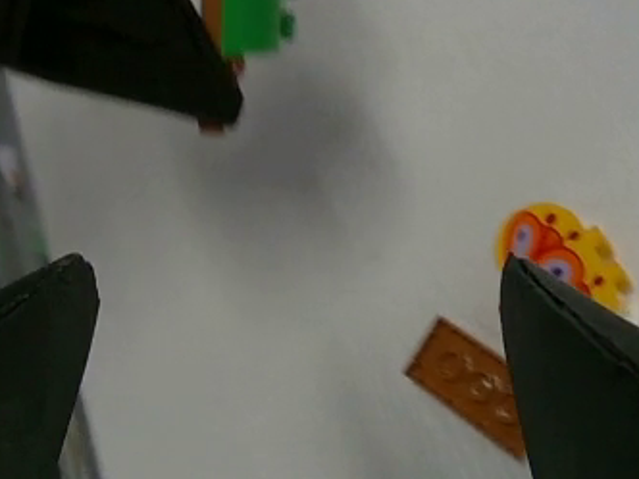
How far off is the spot at <95, 364> from whoever took this picture (cm)? No need to be exact. Format: JSON
Answer:
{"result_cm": 47}
Check if the spot at <587, 441> is closer to camera than the spot at <127, 378>. Format: JSON
Answer:
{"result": true}
How far away from the viewer does the spot at <249, 453> sit (cm)? No need to be exact. Format: JSON
Answer:
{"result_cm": 40}
depth from camera for the spot at <551, 158>
(in cm) No need to be exact. Format: JSON
Answer:
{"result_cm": 35}
What's the distance to the spot at <397, 277> from the camera position (cm)? No need to be exact. Format: JSON
Answer:
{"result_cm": 37}
